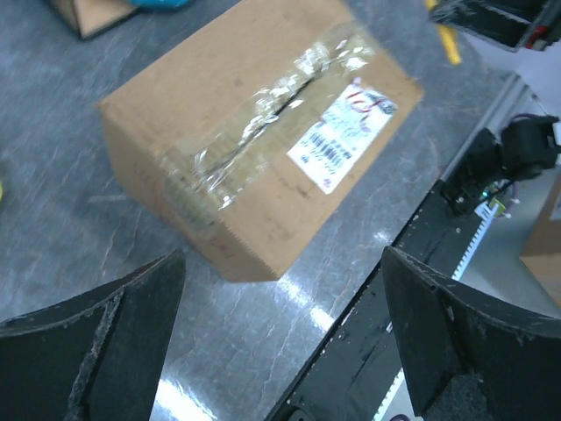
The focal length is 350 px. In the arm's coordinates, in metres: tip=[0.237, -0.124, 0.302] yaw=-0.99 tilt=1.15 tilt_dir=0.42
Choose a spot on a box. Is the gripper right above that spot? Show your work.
Box: at (242, 138)
Spot straight below the gripper: (203, 282)
Error right in the image ≈ 0.005 m
Error up in the image ≈ 0.106 m
Image right, in the arm's axes = (cos(yaw), sin(yaw)) = (cos(-0.99), sin(-0.99)) = (0.549, -0.836)
Image up, in the arm's axes = (-sin(yaw), cos(yaw)) = (0.836, 0.549)
Move = error right · image right + error up · image up = 0.005 · (0.549, -0.836) + 0.106 · (0.836, 0.549) = (0.091, 0.054) m
Target = tip + move = (0.237, -0.124) + (0.091, 0.054) = (0.328, -0.070) m
Distance to move = √(0.091² + 0.054²) = 0.106 m
Lined up (within 0.02 m)? 0.106 ≥ 0.02, so no
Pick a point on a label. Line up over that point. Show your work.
Label: at (330, 148)
Spot straight below the gripper: (203, 282)
Error right in the image ≈ 0.084 m
Error up in the image ≈ 0.110 m
Image right, in the arm's axes = (cos(yaw), sin(yaw)) = (cos(-0.99), sin(-0.99)) = (0.549, -0.836)
Image up, in the arm's axes = (-sin(yaw), cos(yaw)) = (0.836, 0.549)
Move = error right · image right + error up · image up = 0.084 · (0.549, -0.836) + 0.110 · (0.836, 0.549) = (0.138, -0.010) m
Target = tip + move = (0.237, -0.124) + (0.138, -0.010) = (0.375, -0.134) m
Distance to move = √(0.138² + (-0.010)²) = 0.138 m
Lined up to begin with (within 0.02 m)? 0.138 ≥ 0.02, so no
